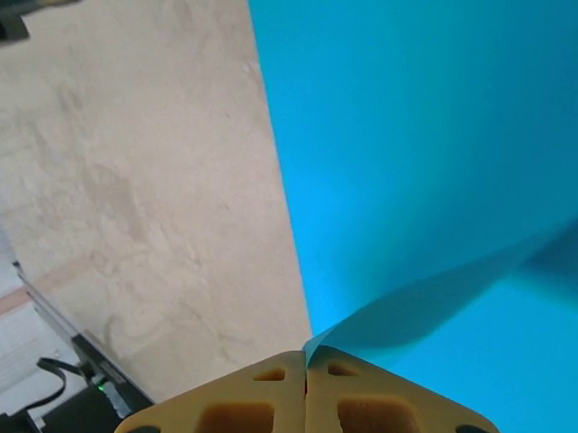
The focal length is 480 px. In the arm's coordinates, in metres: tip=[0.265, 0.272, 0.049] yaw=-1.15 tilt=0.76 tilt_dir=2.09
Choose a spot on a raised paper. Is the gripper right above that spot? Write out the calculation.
Raised paper: pixel (466, 92)
Spot straight below the gripper: (367, 320)
Error right in the image ≈ 0.005 m
Error up in the image ≈ 0.048 m
Image right, in the arm's axes = (cos(yaw), sin(yaw)) = (cos(-1.15), sin(-1.15)) = (0.408, -0.913)
Image up, in the arm's axes = (-sin(yaw), cos(yaw)) = (0.913, 0.408)
Move = error right × image right + error up × image up = 0.005 × (0.408, -0.913) + 0.048 × (0.913, 0.408) = (0.046, 0.015) m
Target = tip + move = (0.265, 0.272) + (0.046, 0.015) = (0.311, 0.287) m
Distance to move = √(0.046² + 0.015²) = 0.048 m
Lined up (within 0.02 m)? 0.048 ≥ 0.02, so no
